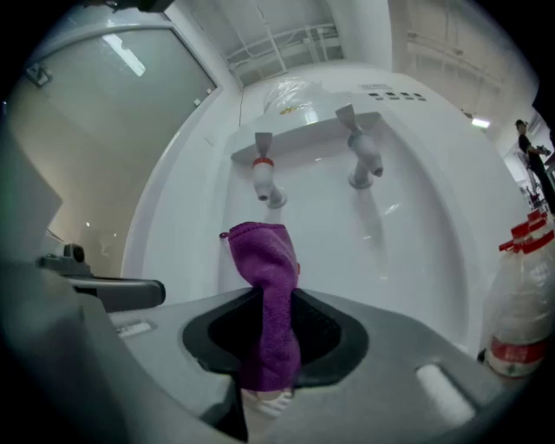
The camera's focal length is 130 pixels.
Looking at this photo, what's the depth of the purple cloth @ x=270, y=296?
~91 millimetres.
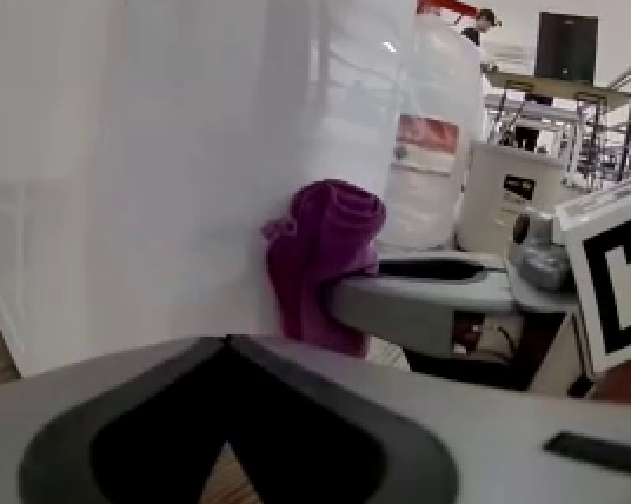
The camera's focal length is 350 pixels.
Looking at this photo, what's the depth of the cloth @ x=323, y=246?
~195 millimetres.
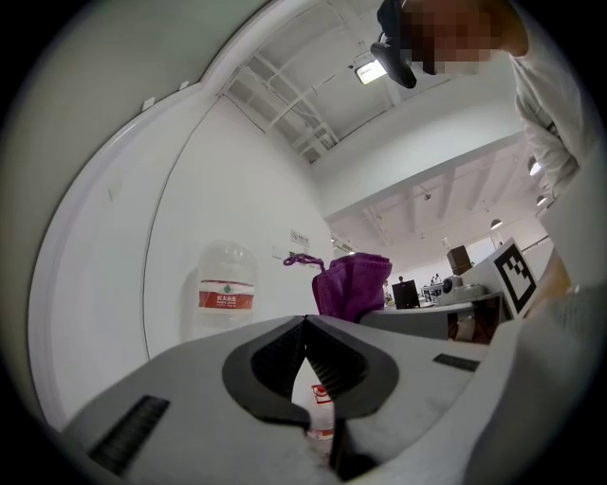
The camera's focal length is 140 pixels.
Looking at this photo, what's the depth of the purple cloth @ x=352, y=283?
~112 millimetres.
